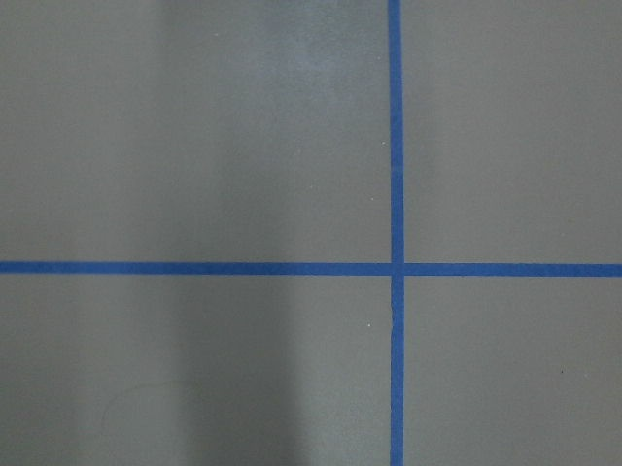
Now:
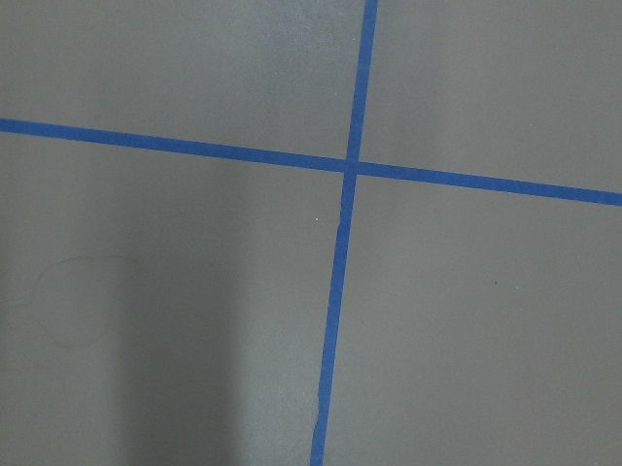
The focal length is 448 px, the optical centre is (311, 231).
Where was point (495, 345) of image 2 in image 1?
[565, 437]
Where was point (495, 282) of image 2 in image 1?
[564, 371]
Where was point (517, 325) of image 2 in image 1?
[589, 416]
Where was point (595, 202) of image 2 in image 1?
out of view
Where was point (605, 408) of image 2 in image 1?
out of view
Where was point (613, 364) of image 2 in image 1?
out of view
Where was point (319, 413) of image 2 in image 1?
out of view
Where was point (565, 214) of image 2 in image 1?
out of view
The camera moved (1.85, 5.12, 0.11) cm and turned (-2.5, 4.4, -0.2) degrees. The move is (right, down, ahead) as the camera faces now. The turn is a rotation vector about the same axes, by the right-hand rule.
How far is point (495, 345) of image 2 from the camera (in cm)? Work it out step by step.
Match in image 1: (565, 437)
Lens distortion: small
Corrected for the turn = (565, 437) rotated by (2.5, -4.4, 0.2) degrees = (517, 407)
Disparity in y = 407 − 345 = 62 px
Pixels from centre = 407 − 231 = 176 px
Depth = (focal length × move down − pixels from centre × move ahead) / disparity = (448 × 5.12 − 176 × 0.11) / 62 = (2293.76 − 19.36) / 62 = 2274.4 / 62 = 36.7 cm
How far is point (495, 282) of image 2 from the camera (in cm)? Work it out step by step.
Match in image 1: (564, 371)
Lens distortion: small
Corrected for the turn = (564, 371) rotated by (2.5, -4.4, 0.2) degrees = (517, 346)
Disparity in y = 346 − 282 = 64 px
Pixels from centre = 346 − 231 = 115 px
Depth = (focal length × move down − pixels from centre × move ahead) / disparity = (448 × 5.12 − 115 × 0.11) / 64 = (2293.76 − 12.65) / 64 = 2281.11 / 64 = 35.6 cm
